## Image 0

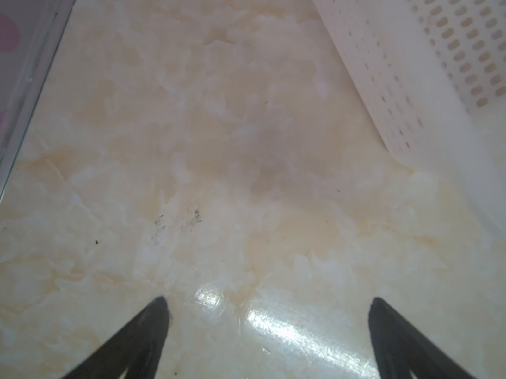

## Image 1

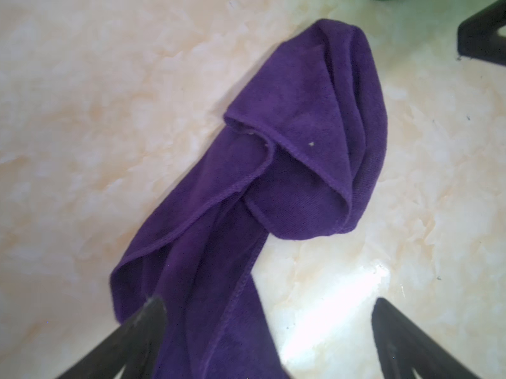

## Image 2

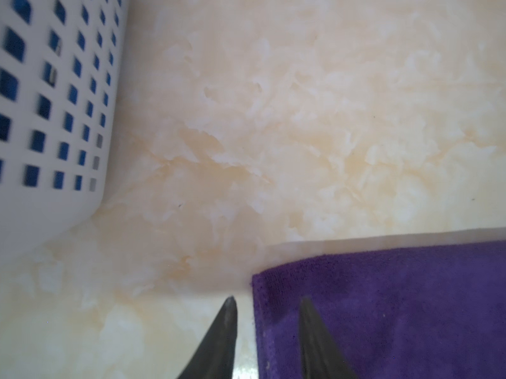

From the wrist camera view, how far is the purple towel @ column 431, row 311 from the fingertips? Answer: 10.7 centimetres.
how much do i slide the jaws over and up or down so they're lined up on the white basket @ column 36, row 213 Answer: Move 7.7 centimetres left and 4.9 centimetres up to align with the white basket @ column 36, row 213.
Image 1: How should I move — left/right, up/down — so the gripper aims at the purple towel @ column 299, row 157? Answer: Correction is 2.5 centimetres right and 3.8 centimetres up.
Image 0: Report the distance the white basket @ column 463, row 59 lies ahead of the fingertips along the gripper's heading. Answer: 13.0 centimetres from the fingertips.
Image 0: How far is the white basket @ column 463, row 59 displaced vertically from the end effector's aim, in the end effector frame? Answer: Around 9.9 centimetres up, I think.
